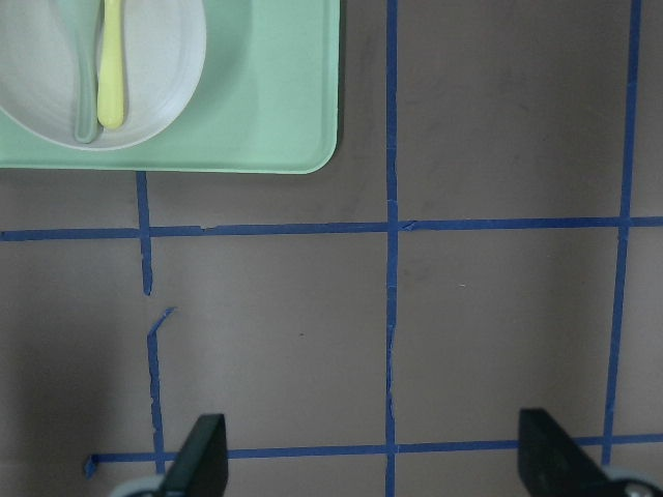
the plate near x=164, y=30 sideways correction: Left by 17 centimetres
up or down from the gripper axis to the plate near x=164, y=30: Up
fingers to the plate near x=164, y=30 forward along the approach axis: 31 centimetres
